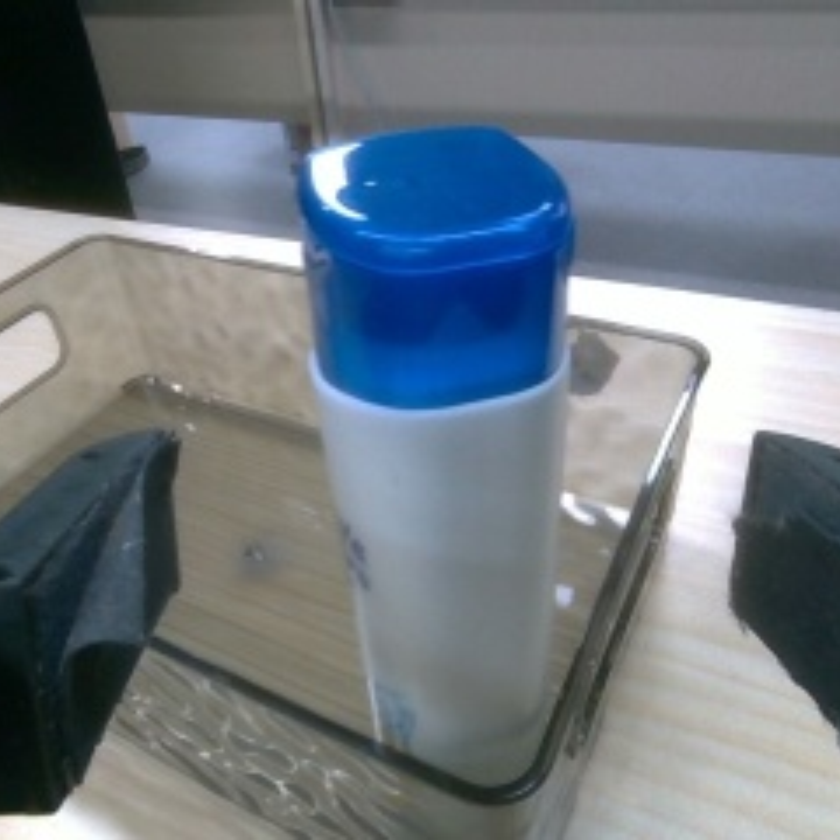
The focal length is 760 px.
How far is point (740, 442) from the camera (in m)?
0.307
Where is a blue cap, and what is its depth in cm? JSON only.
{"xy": [432, 204], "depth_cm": 8.7}
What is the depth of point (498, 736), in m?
0.132
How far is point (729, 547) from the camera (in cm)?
26.8
